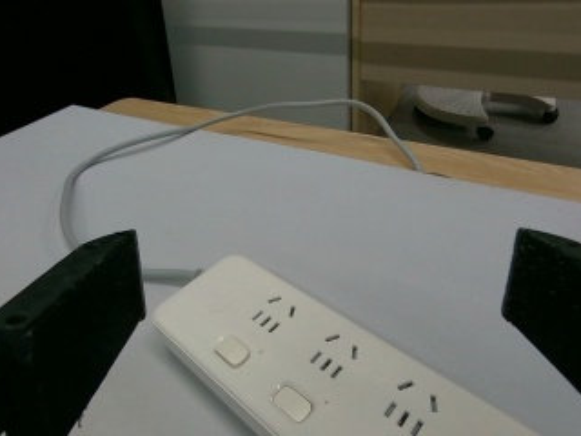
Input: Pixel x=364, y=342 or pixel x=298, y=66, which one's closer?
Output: Pixel x=364, y=342 is nearer.
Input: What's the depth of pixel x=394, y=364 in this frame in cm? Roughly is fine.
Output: It's 19 centimeters away.
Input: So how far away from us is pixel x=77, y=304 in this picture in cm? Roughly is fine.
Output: About 7 centimeters.
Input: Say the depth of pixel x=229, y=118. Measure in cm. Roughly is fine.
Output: 52 centimeters.
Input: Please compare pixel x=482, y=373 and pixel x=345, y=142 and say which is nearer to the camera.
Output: pixel x=482, y=373
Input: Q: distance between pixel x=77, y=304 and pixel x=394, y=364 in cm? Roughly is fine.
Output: Just about 16 centimeters.
